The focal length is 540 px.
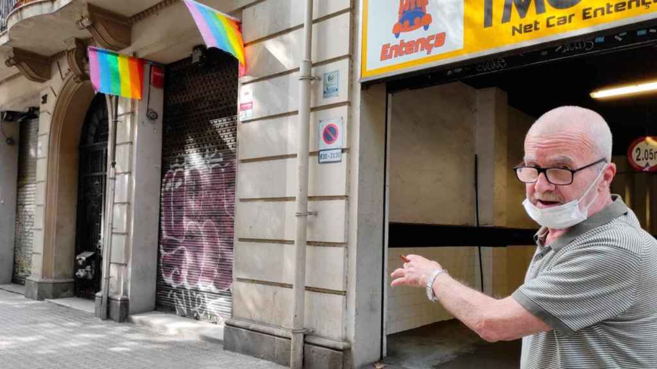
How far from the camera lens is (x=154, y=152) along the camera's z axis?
30.7ft

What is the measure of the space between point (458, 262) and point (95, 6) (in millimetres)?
7099

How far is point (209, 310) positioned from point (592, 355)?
7368 mm

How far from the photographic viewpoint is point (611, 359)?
1.68 meters

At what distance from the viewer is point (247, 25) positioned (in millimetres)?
7215

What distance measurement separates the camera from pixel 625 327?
168 centimetres

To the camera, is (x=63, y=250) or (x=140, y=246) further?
(x=63, y=250)

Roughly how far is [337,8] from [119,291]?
6.01 m

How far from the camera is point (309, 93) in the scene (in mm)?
6242

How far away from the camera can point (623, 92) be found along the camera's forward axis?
9312mm

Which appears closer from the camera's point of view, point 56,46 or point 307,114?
point 307,114

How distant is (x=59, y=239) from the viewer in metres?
11.5

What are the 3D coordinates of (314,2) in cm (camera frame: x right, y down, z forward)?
(-17, -217, 639)

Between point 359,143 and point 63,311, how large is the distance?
7186 millimetres

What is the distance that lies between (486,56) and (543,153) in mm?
3319

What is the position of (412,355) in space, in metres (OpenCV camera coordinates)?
(0.99, 2.04, 6.38)

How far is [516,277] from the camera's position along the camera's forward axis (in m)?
9.70

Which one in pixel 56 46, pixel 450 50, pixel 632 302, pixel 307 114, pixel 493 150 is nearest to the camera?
pixel 632 302

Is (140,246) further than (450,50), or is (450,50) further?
(140,246)

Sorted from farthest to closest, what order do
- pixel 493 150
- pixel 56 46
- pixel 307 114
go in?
1. pixel 56 46
2. pixel 493 150
3. pixel 307 114

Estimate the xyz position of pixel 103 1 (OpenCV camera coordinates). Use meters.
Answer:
(-3.55, -2.89, 8.48)

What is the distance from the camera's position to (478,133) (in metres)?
9.14

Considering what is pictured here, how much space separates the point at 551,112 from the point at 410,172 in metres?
5.90
